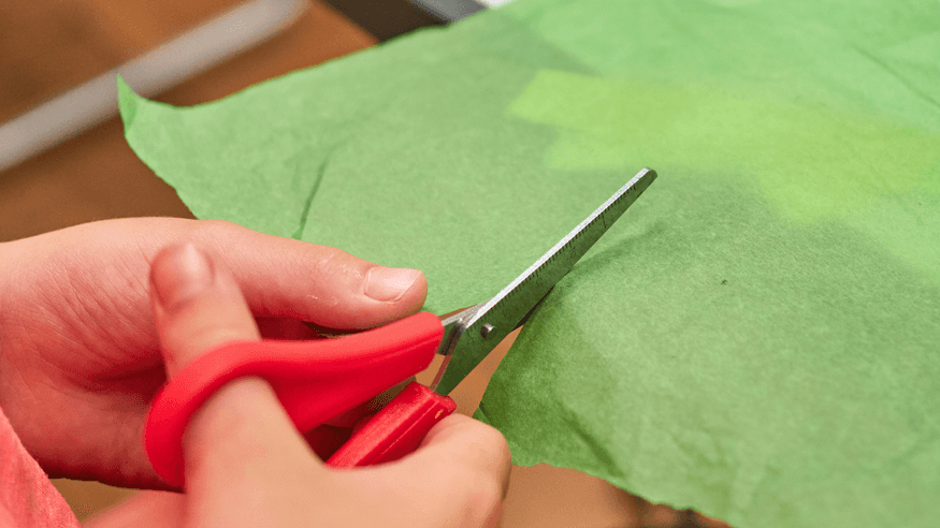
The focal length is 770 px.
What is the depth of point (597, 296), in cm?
17.7
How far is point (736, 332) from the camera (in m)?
0.167
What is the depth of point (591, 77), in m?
0.241
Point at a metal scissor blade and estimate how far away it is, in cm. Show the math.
Location: (526, 290)
Edges: (433, 383), (654, 172)
Size in pixels = sqrt((654 - 433)^2 + (383 - 172)^2) = 306 px
True size ≈ 6.9 cm
Distance = focal length * true size / size in pixels = 770 * 6.9 / 306 = 17.4 cm
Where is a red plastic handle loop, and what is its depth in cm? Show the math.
Location: (291, 380)
Edges: (145, 423), (439, 335)
Size in pixels = sqrt((439 - 145)^2 + (423 - 335)^2) = 307 px
True size ≈ 5.9 cm
Distance = focal length * true size / size in pixels = 770 * 5.9 / 307 = 14.8 cm
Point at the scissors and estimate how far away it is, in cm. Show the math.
Location: (372, 362)
Edges: (149, 456), (654, 177)
Size in pixels = sqrt((654 - 149)^2 + (456 - 177)^2) = 577 px
True size ≈ 11.9 cm
Distance = focal length * true size / size in pixels = 770 * 11.9 / 577 = 15.9 cm
